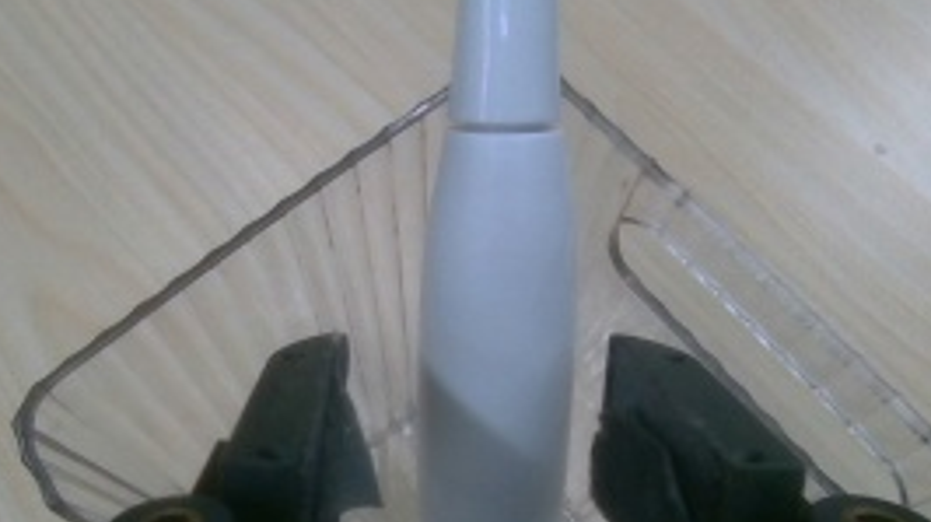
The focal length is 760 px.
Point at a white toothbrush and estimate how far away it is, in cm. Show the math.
Location: (491, 359)
Endpoints: (421, 343), (572, 343)
Span in pixels = 572 - 421 = 151 px
Actual span ≈ 1.8 cm
Distance from the camera = focal length * actual span / span in pixels = 760 * 1.8 / 151 = 9.1 cm
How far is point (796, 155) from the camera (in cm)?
24.7
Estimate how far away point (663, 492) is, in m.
0.082
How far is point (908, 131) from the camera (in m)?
0.251
